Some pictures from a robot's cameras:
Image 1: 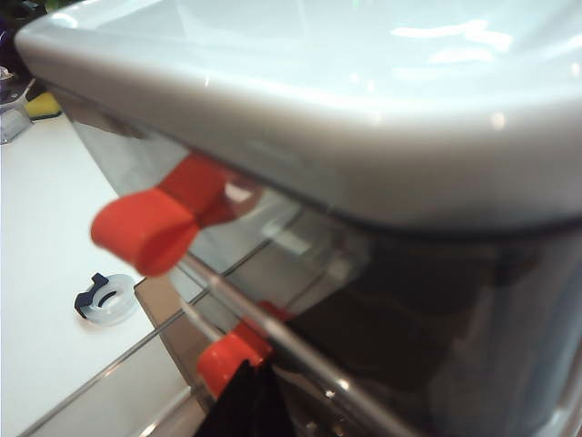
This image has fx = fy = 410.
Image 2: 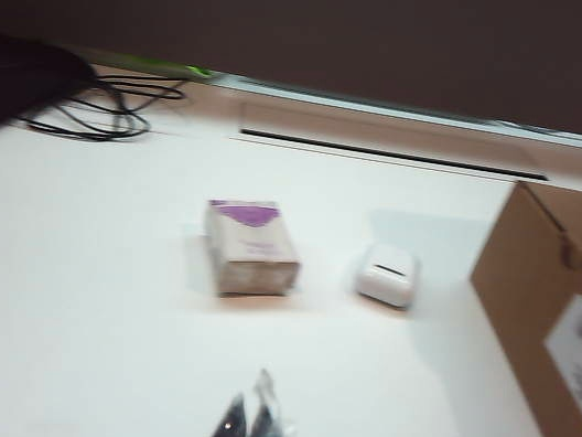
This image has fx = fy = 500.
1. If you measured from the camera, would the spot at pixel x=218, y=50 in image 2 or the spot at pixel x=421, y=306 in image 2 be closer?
the spot at pixel x=421, y=306 in image 2
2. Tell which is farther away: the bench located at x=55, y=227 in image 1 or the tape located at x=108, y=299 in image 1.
the bench
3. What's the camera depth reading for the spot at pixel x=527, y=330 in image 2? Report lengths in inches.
11.8 inches
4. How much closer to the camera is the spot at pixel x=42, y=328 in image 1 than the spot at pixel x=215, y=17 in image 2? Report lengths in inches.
10.0 inches
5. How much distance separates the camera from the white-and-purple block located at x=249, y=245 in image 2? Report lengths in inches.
12.6 inches
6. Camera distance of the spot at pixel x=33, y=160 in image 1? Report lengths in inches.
26.7 inches
